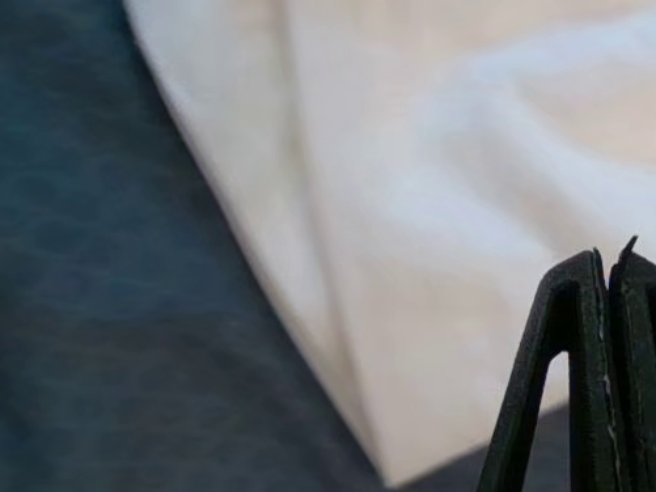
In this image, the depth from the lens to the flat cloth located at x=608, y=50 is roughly 17.6 cm.
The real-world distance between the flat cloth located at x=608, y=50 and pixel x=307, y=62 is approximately 6.3 cm.
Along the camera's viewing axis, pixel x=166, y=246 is 17.1 cm out.
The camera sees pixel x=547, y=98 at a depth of 17.3 cm.
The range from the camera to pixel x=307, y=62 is 17.1 cm.
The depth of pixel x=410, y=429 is 17.5 cm.
